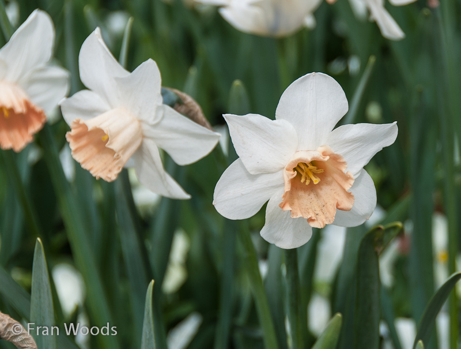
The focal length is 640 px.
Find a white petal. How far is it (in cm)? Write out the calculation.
Location: (312, 108)
Edges: (298, 149), (324, 74)
Span in pixels = sqrt((324 - 298)**2 + (149 - 74)**2) = 79 px
True span ~ 3.4 cm
Distance from the camera = focal length * true span / span in pixels = 640 * 3.4 / 79 = 27.5 cm
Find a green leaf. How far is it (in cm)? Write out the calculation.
Location: (367, 292)
Edges: (365, 346), (370, 230)
Span in pixels = sqrt((370 - 365)**2 + (346 - 230)**2) = 116 px
True span ~ 5.8 cm
Distance from the camera = focal length * true span / span in pixels = 640 * 5.8 / 116 = 32.0 cm
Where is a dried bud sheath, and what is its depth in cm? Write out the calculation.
Location: (191, 109)
Edges: (168, 87), (212, 130)
Span in pixels = sqrt((212 - 168)**2 + (130 - 87)**2) = 62 px
True span ~ 3.0 cm
Distance from the camera = focal length * true span / span in pixels = 640 * 3.0 / 62 = 31.0 cm
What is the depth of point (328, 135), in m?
0.276
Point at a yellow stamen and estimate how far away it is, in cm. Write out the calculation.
Location: (308, 172)
Edges: (296, 166), (320, 179)
Span in pixels = sqrt((320 - 296)**2 + (179 - 166)**2) = 27 px
True span ~ 1.2 cm
Distance from the camera = focal length * true span / span in pixels = 640 * 1.2 / 27 = 28.4 cm
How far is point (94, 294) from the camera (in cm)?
37.4
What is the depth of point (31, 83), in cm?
36.0
